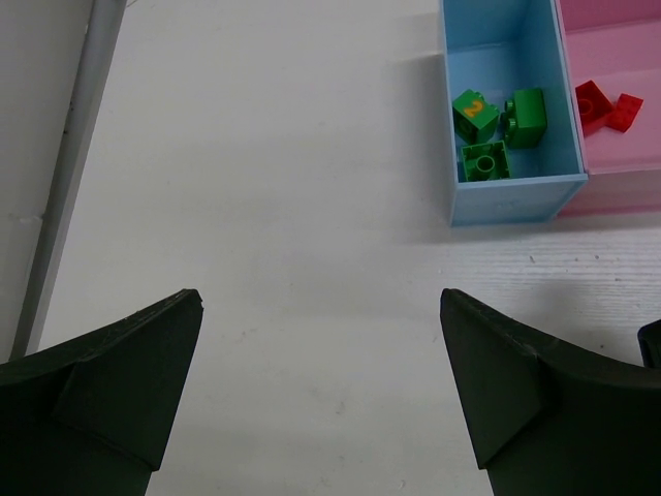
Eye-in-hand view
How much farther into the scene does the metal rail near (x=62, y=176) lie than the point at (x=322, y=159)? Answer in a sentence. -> Along the depth axis, the metal rail near (x=62, y=176) lies beyond the point at (x=322, y=159) by 0.139 meters.
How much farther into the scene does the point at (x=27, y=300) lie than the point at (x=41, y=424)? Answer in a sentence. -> Along the depth axis, the point at (x=27, y=300) lies beyond the point at (x=41, y=424) by 0.379 meters.
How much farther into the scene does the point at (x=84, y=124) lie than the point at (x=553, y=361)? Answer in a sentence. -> Along the depth axis, the point at (x=84, y=124) lies beyond the point at (x=553, y=361) by 0.437 meters.
